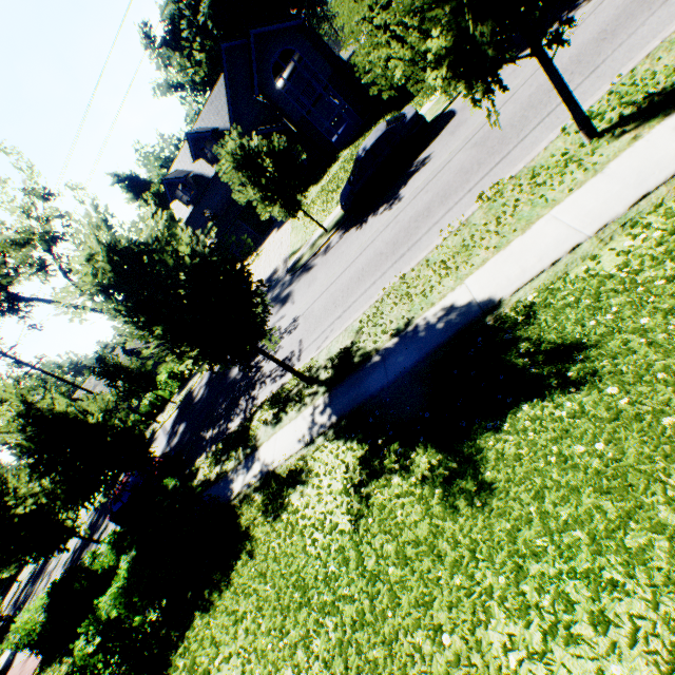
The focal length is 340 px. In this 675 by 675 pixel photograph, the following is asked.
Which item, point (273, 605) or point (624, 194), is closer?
point (624, 194)

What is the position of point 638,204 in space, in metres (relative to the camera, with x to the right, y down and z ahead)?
(4.10, -1.81, 4.59)

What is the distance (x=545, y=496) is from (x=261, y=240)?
35495 mm

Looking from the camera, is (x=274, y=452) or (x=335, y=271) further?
(x=335, y=271)

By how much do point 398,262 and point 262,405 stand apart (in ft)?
20.9

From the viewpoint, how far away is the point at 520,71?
10273 millimetres

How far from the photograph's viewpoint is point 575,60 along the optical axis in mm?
8125

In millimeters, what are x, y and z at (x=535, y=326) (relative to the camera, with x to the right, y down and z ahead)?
(2790, -156, 4762)

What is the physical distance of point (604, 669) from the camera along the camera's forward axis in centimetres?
238

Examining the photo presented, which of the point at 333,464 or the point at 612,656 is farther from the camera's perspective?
the point at 333,464

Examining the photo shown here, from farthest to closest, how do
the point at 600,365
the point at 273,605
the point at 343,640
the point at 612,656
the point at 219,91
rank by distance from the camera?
the point at 219,91, the point at 273,605, the point at 343,640, the point at 600,365, the point at 612,656

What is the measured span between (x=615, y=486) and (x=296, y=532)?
5062 millimetres

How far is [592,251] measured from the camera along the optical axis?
479cm

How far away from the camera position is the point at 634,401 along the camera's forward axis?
3.23 meters

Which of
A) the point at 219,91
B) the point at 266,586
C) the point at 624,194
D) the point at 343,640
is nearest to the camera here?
the point at 343,640

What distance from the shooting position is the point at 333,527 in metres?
5.48

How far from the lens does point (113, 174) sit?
59.2 metres

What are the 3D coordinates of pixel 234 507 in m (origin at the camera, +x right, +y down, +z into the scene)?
(-2.75, 4.55, 9.02)

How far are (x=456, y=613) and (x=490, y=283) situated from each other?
483 centimetres

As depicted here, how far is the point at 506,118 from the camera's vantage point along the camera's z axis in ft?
30.3

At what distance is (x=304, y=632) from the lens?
468 cm

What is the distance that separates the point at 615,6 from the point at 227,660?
15.8 meters

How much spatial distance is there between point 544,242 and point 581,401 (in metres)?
3.05
